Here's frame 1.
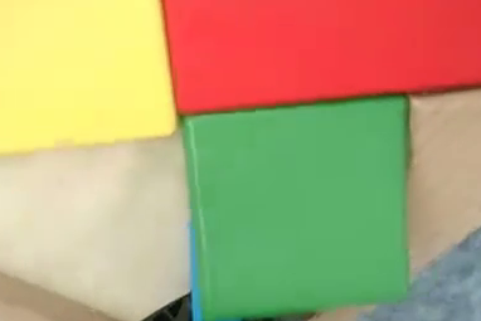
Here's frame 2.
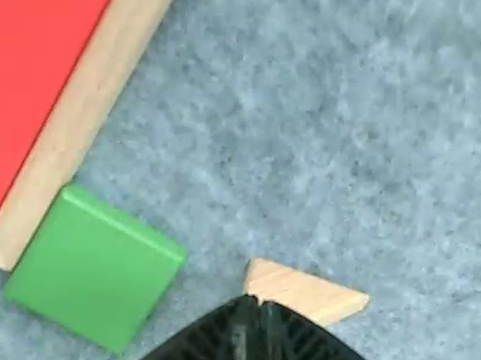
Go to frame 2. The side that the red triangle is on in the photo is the left.
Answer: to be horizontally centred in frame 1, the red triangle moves left.
